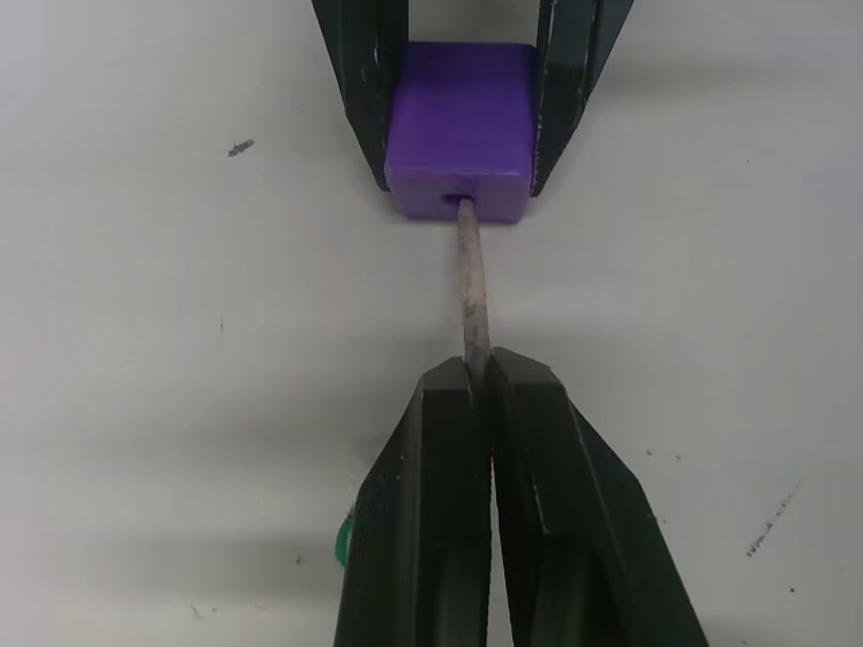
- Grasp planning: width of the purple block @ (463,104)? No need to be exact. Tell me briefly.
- It's about 29 mm across.
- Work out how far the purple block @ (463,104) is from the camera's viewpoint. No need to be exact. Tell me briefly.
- I'd estimate 108 mm.
